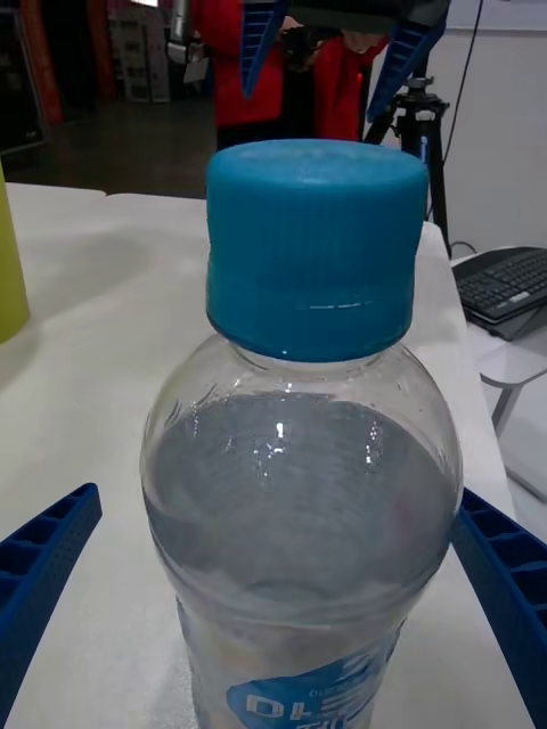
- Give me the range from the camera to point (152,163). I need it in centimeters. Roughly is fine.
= 363
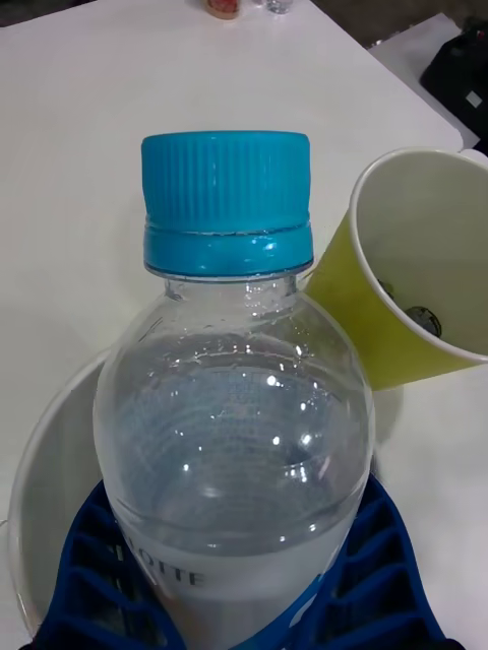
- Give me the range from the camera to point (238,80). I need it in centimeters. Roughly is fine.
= 68
